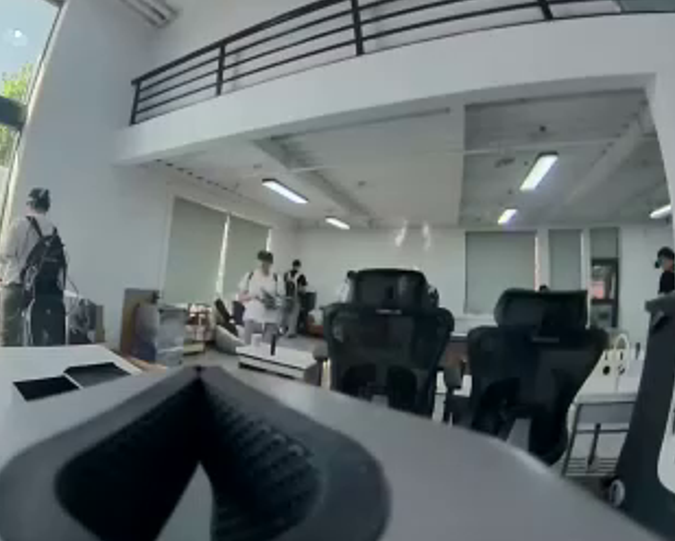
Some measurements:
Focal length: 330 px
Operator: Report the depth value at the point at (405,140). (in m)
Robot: about 3.41 m
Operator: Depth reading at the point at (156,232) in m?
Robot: about 4.26 m
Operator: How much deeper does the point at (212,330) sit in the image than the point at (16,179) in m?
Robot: about 3.41 m
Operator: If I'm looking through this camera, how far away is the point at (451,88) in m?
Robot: about 2.18 m
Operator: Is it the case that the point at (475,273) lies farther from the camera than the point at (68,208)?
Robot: yes
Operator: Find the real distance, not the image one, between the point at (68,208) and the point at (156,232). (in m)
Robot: about 1.45 m
